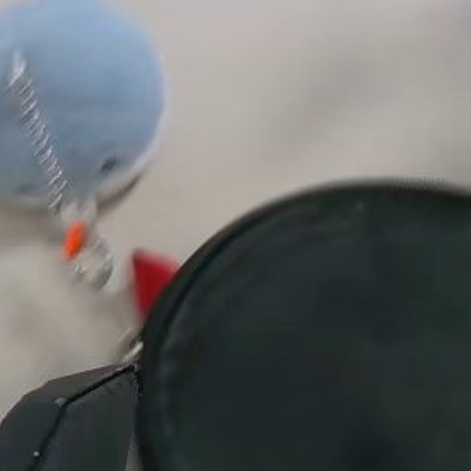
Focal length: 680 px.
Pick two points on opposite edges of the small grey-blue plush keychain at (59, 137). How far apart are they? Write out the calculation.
Physical size ≈ 7.5 cm
Endpoints: (3, 202), (147, 38)
Size in the image = sqrt((147 - 3)^2 + (202 - 38)^2) = 218 px
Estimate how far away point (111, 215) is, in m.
0.235
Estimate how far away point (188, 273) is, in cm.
19.7
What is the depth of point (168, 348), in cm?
18.1
